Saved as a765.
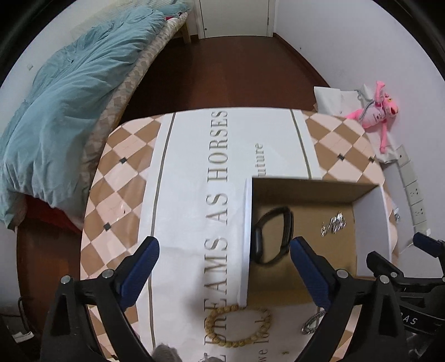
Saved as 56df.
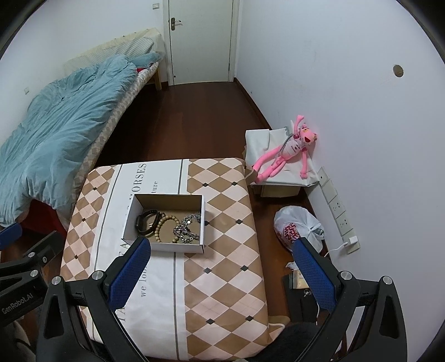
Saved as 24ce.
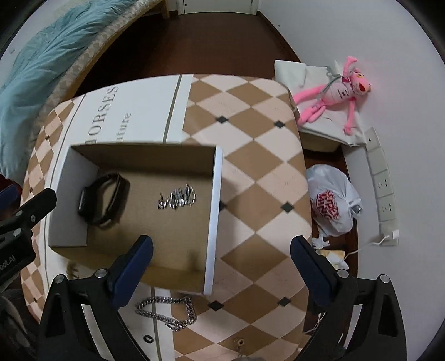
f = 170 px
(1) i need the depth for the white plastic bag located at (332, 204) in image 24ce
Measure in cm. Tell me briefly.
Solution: Approximately 46.1 centimeters.
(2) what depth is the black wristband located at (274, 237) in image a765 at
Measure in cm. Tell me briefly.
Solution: Close to 20.1 centimeters.
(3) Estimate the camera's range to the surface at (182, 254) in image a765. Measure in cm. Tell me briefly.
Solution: 20.0 centimeters from the camera.
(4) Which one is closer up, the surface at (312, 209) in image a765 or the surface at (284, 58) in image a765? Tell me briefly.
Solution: Going with the surface at (312, 209) in image a765.
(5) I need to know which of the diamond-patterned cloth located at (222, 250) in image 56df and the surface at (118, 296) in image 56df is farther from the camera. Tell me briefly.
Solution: Probably the diamond-patterned cloth located at (222, 250) in image 56df.
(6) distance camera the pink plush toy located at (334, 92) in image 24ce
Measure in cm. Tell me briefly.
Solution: 47.6 centimeters.
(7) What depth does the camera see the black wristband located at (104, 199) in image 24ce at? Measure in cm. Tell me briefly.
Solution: Somewhere near 18.8 centimeters.
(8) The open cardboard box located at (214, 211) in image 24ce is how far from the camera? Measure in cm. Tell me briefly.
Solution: The depth is 12.3 centimeters.
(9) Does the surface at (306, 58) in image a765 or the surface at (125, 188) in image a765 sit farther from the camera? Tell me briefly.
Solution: The surface at (306, 58) in image a765 sits farther back.
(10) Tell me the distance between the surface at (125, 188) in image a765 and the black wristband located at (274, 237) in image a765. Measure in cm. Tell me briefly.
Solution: Approximately 23.1 centimeters.
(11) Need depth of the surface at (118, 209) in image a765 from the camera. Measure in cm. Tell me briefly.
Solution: Its depth is about 22.7 centimeters.
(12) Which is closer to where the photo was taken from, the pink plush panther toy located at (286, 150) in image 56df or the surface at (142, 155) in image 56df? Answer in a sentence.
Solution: The pink plush panther toy located at (286, 150) in image 56df is closest.
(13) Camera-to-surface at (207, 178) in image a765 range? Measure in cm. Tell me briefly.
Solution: Around 23.8 centimeters.
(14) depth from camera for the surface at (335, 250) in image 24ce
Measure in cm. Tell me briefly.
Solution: Its depth is about 53.3 centimeters.
